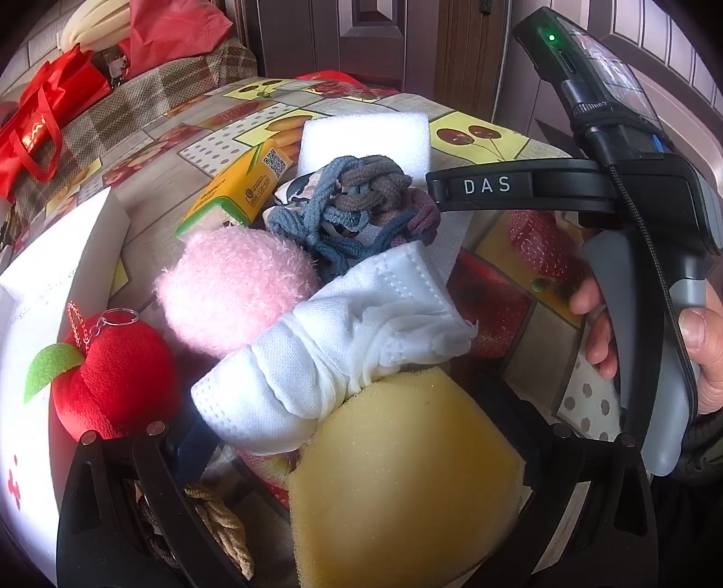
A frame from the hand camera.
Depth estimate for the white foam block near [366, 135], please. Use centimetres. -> Around 16.8 centimetres.
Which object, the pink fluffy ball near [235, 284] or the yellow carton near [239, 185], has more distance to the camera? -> The yellow carton.
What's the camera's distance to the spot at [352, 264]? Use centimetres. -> Around 11.6 centimetres.
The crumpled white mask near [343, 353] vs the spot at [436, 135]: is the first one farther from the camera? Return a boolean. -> False
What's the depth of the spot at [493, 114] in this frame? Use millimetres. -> Around 360 millimetres.
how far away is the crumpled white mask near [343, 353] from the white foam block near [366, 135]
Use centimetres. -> Around 15.6 centimetres.
